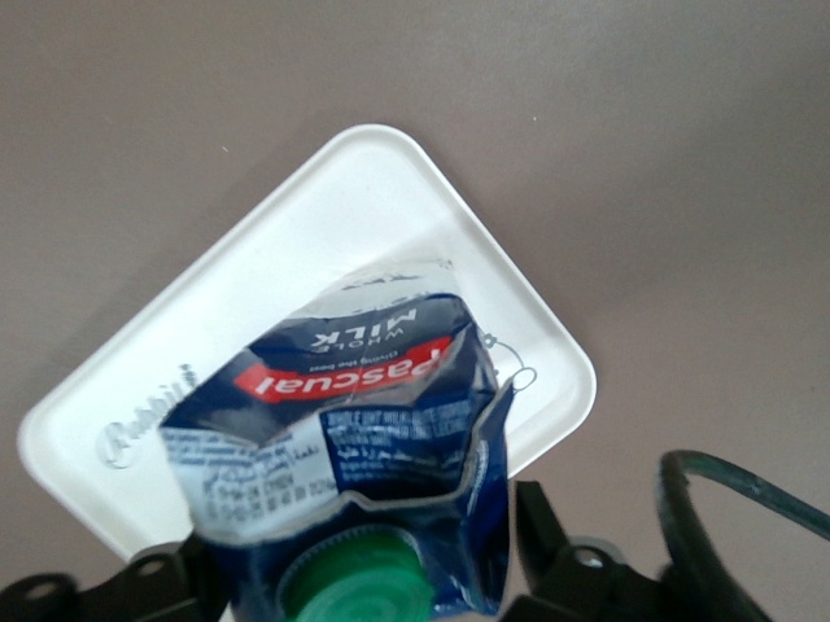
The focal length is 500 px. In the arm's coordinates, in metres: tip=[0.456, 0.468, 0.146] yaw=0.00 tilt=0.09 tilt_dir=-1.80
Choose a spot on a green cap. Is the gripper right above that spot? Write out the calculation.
Green cap: at (357, 586)
Where the gripper would land: (402, 365)
Offset right in the picture: about 0.000 m
Offset up in the picture: about 0.020 m (measured parallel to the ground, though from here the point appears below the landing spot)
Picture right, in the arm's axes = (cos(yaw), sin(yaw)) = (cos(0.00), sin(0.00)) = (1.000, 0.000)
Picture up, in the arm's axes = (-sin(yaw), cos(yaw)) = (0.000, 1.000)
Move = offset right * picture right + offset up * picture up = 0.000 * (1.000, 0.000) + 0.020 * (0.000, 1.000) = (0.000, 0.020) m
New position = tip + move = (0.456, 0.468) + (0.000, 0.020) = (0.456, 0.488) m
Distance to move = sqrt(0.000^2 + 0.020^2) = 0.02000 m
Lined up (within 0.02 m)? 0.02000 >= 0.02, so no
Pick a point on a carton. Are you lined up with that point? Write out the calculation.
Carton: at (350, 441)
Where the gripper would land: (402, 365)
Offset right in the picture: about -0.002 m
Offset up in the picture: about 0.046 m (measured parallel to the ground, though from here the point appears below the landing spot)
Picture right, in the arm's axes = (cos(yaw), sin(yaw)) = (cos(0.00), sin(0.00)) = (1.000, 0.000)
Picture up, in the arm's axes = (-sin(yaw), cos(yaw)) = (0.000, 1.000)
Move = offset right * picture right + offset up * picture up = -0.002 * (1.000, 0.000) + 0.046 * (0.000, 1.000) = (-0.002, 0.046) m
New position = tip + move = (0.456, 0.468) + (-0.002, 0.046) = (0.454, 0.514) m
Distance to move = sqrt((-0.002)^2 + 0.046^2) = 0.046 m
Lined up (within 0.02 m)? 0.046 >= 0.02, so no
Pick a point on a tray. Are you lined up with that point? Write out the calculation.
Tray: at (117, 428)
Where the gripper would land: (402, 365)
Offset right in the picture: about -0.170 m
Offset up in the picture: about -0.033 m
Picture right, in the arm's axes = (cos(yaw), sin(yaw)) = (cos(0.00), sin(0.00)) = (1.000, 0.000)
Picture up, in the arm's axes = (-sin(yaw), cos(yaw)) = (0.000, 1.000)
Move = offset right * picture right + offset up * picture up = -0.170 * (1.000, 0.000) + (-0.033) * (0.000, 1.000) = (-0.170, -0.033) m
New position = tip + move = (0.456, 0.468) + (-0.170, -0.033) = (0.286, 0.435) m
Distance to move = sqrt((-0.170)^2 + (-0.033)^2) = 0.173 m
Lined up (within 0.02 m)? 0.173 >= 0.02, so no
